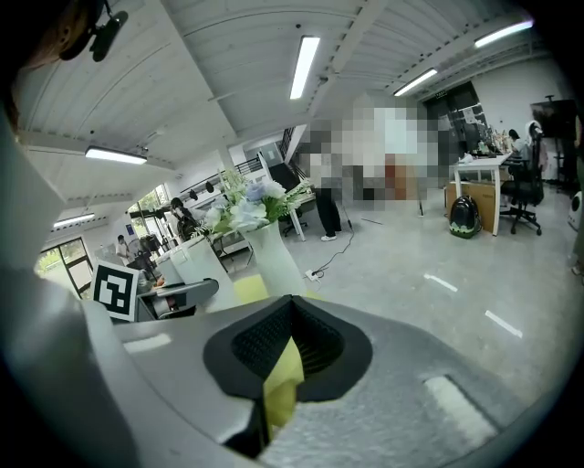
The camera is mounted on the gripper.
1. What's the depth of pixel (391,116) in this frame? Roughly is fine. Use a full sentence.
The depth of pixel (391,116) is 233 cm.
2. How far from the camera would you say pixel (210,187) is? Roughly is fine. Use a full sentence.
Measured from the camera, pixel (210,187) is 263 cm away.
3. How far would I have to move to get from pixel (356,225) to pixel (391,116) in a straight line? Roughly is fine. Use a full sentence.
The real-world distance between pixel (356,225) and pixel (391,116) is approximately 295 cm.
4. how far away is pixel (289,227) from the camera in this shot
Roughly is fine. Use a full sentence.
Pixel (289,227) has a depth from the camera of 341 cm.
